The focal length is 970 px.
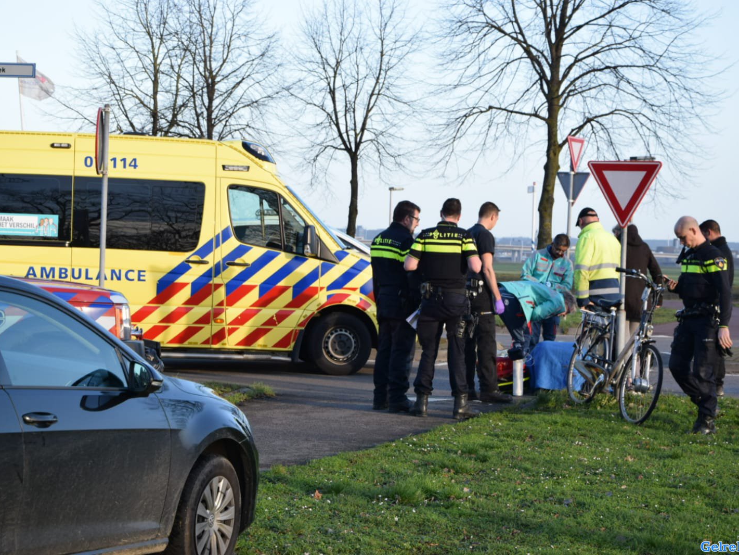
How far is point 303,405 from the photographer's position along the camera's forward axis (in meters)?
9.81

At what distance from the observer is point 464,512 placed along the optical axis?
5424 millimetres

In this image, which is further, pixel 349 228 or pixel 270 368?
pixel 349 228

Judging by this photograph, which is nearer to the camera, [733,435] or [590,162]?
[733,435]

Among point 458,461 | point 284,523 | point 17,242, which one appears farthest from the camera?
point 17,242

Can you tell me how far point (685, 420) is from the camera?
8859 mm

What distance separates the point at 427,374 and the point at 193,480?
5073mm

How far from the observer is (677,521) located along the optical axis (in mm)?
5277

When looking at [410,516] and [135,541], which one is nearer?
[135,541]

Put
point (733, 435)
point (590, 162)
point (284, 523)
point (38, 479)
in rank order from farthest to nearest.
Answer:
point (590, 162)
point (733, 435)
point (284, 523)
point (38, 479)

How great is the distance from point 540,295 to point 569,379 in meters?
1.53

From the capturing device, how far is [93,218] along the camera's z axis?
11931 mm

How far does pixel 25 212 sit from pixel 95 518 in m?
8.87

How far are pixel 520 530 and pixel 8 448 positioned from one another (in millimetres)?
2814

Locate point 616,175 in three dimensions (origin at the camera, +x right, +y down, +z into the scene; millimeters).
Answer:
(2485, -1030, 9751)

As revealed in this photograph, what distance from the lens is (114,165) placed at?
39.6ft

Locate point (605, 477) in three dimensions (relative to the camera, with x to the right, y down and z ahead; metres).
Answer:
(1.56, 1.32, 6.40)

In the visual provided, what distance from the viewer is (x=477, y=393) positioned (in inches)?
411

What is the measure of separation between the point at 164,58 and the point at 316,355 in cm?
1461

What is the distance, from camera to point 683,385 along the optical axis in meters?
8.37

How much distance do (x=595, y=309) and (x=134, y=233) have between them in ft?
18.8

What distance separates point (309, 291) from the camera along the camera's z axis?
12.2 m

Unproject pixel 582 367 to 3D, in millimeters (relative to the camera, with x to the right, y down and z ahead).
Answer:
(2143, 901, 9721)
